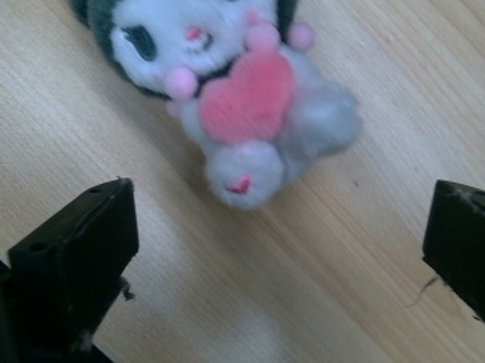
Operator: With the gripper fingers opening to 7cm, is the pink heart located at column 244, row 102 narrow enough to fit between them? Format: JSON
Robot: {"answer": true}
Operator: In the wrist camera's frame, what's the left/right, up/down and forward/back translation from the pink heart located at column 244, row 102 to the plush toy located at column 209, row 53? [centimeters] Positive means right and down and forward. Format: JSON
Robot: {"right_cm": -1.1, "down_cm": -1.6, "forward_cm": 0.6}
